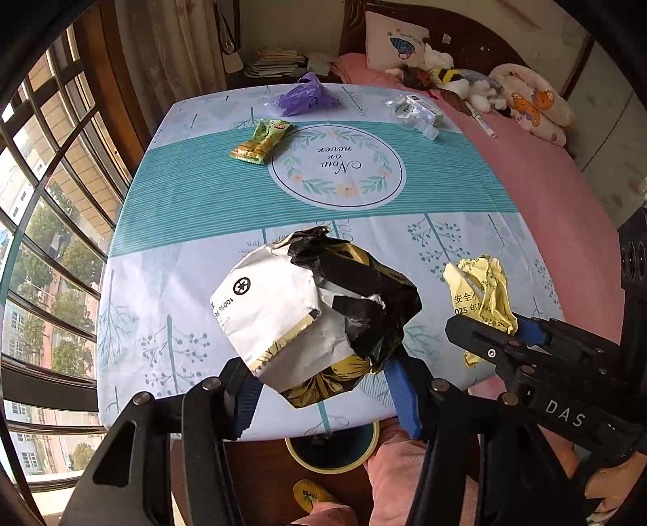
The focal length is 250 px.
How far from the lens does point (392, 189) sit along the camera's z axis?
318 millimetres

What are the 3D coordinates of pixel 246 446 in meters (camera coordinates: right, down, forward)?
(-0.265, 0.605, 0.686)

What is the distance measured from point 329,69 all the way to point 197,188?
1089mm

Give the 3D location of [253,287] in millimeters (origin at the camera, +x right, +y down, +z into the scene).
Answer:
(-27, 5, 93)

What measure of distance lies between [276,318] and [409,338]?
7.33 inches

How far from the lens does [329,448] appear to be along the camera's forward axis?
64.8 cm

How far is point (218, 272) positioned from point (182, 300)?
0.160 ft

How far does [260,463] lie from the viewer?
0.66m

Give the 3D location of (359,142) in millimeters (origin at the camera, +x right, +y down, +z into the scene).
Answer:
(59, -213, 362)

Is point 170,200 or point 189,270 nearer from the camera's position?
point 189,270

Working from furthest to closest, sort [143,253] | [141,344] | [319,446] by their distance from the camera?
[319,446], [143,253], [141,344]

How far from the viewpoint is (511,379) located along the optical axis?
3.18 inches

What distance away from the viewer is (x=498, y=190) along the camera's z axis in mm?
357

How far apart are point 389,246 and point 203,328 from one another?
0.22 metres

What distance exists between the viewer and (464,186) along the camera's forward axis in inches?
13.54

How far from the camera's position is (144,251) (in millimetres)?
249

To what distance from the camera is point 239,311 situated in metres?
0.09

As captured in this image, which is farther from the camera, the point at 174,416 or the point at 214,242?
the point at 214,242

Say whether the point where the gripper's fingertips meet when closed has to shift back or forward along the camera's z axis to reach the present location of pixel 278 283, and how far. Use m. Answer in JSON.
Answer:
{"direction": "back", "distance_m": 0.040}

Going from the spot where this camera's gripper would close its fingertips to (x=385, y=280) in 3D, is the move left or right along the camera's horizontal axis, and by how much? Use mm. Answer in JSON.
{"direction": "right", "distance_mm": 25}

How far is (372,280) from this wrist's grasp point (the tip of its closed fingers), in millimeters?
53

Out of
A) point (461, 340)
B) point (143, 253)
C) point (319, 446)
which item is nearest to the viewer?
point (461, 340)

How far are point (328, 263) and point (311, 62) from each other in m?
1.24

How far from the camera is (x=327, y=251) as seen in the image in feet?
0.31

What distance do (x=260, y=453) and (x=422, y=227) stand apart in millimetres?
858

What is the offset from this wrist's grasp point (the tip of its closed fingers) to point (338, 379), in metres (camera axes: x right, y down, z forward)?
(0.007, 0.008, -0.036)

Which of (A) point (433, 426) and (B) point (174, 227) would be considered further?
(B) point (174, 227)
